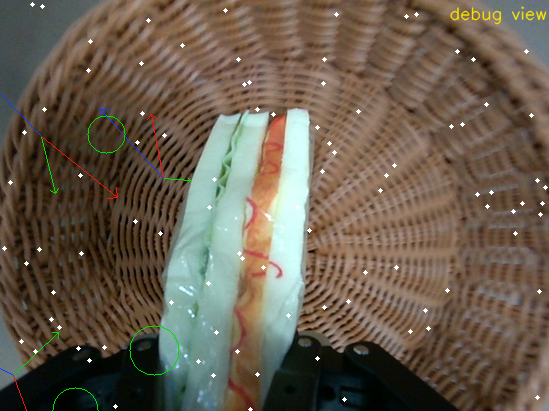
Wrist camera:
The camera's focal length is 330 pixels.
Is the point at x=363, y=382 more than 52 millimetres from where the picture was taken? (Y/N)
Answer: Y
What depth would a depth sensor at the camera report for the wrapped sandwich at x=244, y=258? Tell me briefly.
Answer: I'd say 126 millimetres.
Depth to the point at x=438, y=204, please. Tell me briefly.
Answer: The point at x=438, y=204 sits about 191 millimetres away.
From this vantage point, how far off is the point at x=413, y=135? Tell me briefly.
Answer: Approximately 187 millimetres.
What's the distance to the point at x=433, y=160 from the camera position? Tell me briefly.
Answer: Approximately 188 millimetres.
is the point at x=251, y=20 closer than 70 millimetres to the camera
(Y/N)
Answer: N
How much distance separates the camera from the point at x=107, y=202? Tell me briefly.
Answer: It's 206 millimetres away.
